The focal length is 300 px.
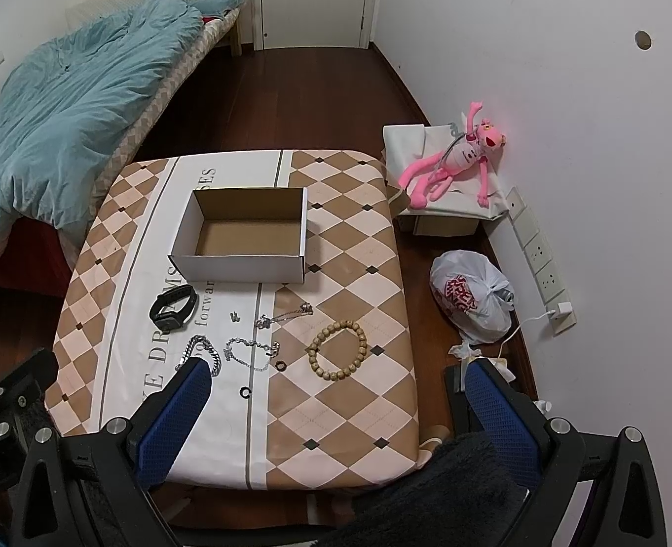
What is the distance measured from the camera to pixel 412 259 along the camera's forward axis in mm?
989

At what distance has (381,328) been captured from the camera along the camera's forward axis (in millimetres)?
402

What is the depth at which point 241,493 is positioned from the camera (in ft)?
2.002

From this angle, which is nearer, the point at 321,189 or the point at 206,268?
the point at 206,268

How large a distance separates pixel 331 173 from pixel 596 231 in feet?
1.993

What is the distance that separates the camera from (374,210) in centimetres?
50.4

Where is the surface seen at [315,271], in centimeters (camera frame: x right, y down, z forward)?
(-3.0, -0.3, 44.0)

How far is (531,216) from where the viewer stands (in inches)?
28.60

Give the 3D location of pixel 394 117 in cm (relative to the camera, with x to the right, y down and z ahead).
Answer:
(31.6, -83.4, 146.4)

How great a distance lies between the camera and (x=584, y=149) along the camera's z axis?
1.600ft

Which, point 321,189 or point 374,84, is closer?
point 321,189

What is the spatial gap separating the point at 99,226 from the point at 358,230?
0.497 m

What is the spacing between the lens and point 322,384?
0.361m

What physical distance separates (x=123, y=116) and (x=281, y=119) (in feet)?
3.098

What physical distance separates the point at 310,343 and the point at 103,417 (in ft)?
1.070

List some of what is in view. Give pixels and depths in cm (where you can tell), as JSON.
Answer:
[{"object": "wooden bead bracelet", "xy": [339, 351]}, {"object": "thick silver chain", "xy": [214, 356]}, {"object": "white plastic bag", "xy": [473, 301], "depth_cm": 73.3}, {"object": "power strip", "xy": [542, 264], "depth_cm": 69.6}, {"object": "black smartwatch", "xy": [173, 307], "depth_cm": 39.5}, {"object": "tiny earring", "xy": [234, 316], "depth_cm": 39.3}]

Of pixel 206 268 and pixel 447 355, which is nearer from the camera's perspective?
pixel 206 268

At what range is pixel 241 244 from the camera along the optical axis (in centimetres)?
45.3
